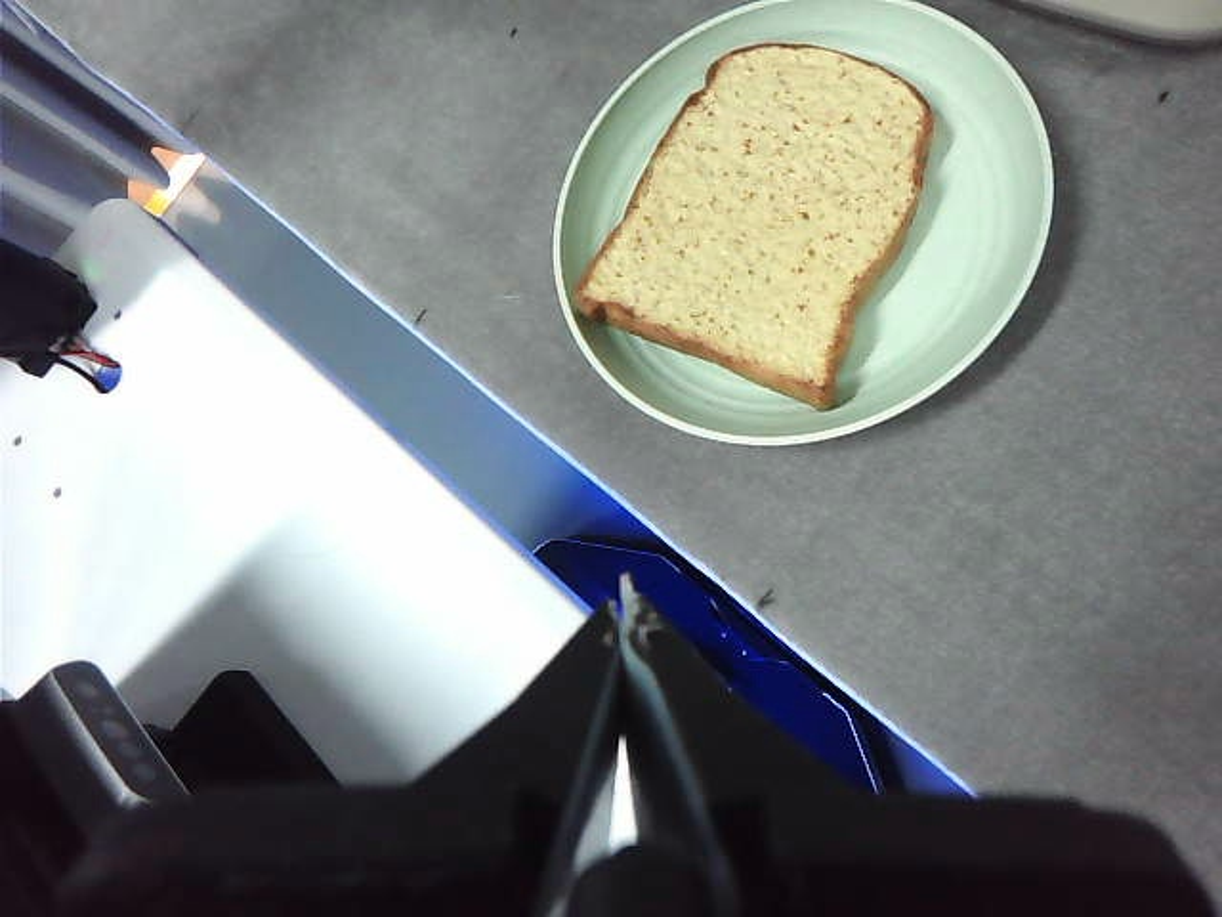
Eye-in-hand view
width check, the bread vs 70mm: is it wider
(A) Yes
(B) No
A

Give me the range from the camera to the mint-green plate.
(A) 93mm
(B) 219mm
(C) 143mm
(D) 334mm
D

